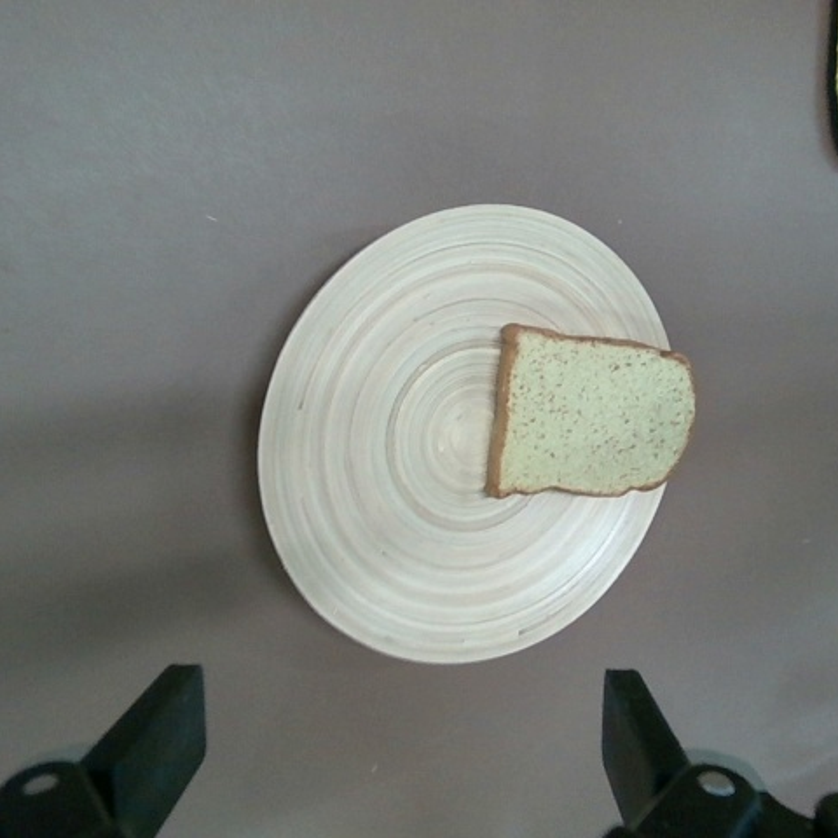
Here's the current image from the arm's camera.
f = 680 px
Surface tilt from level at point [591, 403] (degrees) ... 14
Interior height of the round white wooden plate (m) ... 0.03
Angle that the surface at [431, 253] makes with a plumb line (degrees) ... 67
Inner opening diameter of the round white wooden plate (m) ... 0.28
